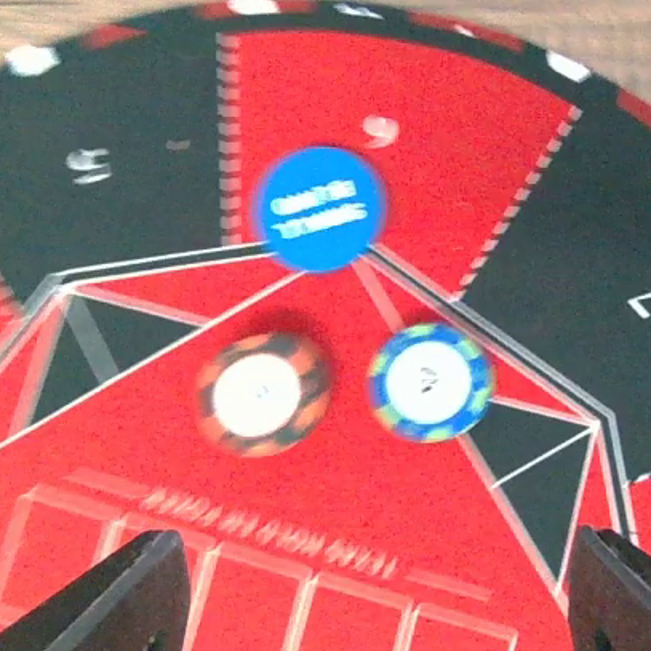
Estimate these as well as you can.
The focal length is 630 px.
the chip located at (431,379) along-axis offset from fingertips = 12cm.
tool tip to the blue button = 17cm.
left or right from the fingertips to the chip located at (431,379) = Right.
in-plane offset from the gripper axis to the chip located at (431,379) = Right by 2cm and down by 3cm.
